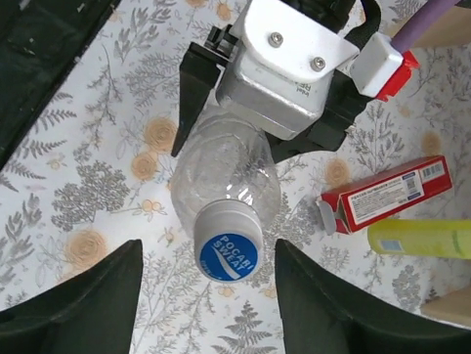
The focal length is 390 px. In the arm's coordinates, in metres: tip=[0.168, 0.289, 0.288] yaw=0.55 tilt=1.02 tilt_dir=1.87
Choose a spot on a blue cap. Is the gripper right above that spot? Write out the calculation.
Blue cap: at (229, 252)
Where the gripper would land: (191, 247)
Gap right in the picture ≈ 0.017 m
Gap up in the picture ≈ -0.002 m
Picture right, in the arm's axes = (cos(yaw), sin(yaw)) = (cos(0.55), sin(0.55)) = (0.853, 0.523)
Picture up, in the arm's axes = (-sin(yaw), cos(yaw)) = (-0.523, 0.853)
Move = gap right × picture right + gap up × picture up = 0.017 × (0.853, 0.523) + (-0.002) × (-0.523, 0.853) = (0.016, 0.007) m
Target = tip + move = (0.168, 0.289) + (0.016, 0.007) = (0.184, 0.296) m
Length of the move = √(0.016² + 0.007²) = 0.017 m
Lined up (within 0.02 m)? 0.017 < 0.02, so yes
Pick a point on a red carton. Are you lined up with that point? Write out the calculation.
Red carton: at (382, 194)
Where the gripper would land: (191, 247)
Gap right in the picture ≈ 0.321 m
Gap up in the picture ≈ 0.057 m
Picture right, in the arm's axes = (cos(yaw), sin(yaw)) = (cos(0.55), sin(0.55)) = (0.853, 0.523)
Picture up, in the arm's axes = (-sin(yaw), cos(yaw)) = (-0.523, 0.853)
Move = gap right × picture right + gap up × picture up = 0.321 × (0.853, 0.523) + 0.057 × (-0.523, 0.853) = (0.244, 0.217) m
Target = tip + move = (0.168, 0.289) + (0.244, 0.217) = (0.412, 0.506) m
Length of the move = √(0.244² + 0.217²) = 0.327 m
Lined up (within 0.02 m)? 0.327 ≥ 0.02, so no
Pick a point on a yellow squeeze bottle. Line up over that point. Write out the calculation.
Yellow squeeze bottle: at (446, 240)
Where the gripper would land: (191, 247)
Gap right in the picture ≈ 0.334 m
Gap up in the picture ≈ 0.000 m
Picture right, in the arm's axes = (cos(yaw), sin(yaw)) = (cos(0.55), sin(0.55)) = (0.853, 0.523)
Picture up, in the arm's axes = (-sin(yaw), cos(yaw)) = (-0.523, 0.853)
Move = gap right × picture right + gap up × picture up = 0.334 × (0.853, 0.523) + 0.000 × (-0.523, 0.853) = (0.285, 0.175) m
Target = tip + move = (0.168, 0.289) + (0.285, 0.175) = (0.453, 0.464) m
Length of the move = √(0.285² + 0.175²) = 0.334 m
Lined up before the move (within 0.02 m)? 0.334 ≥ 0.02, so no
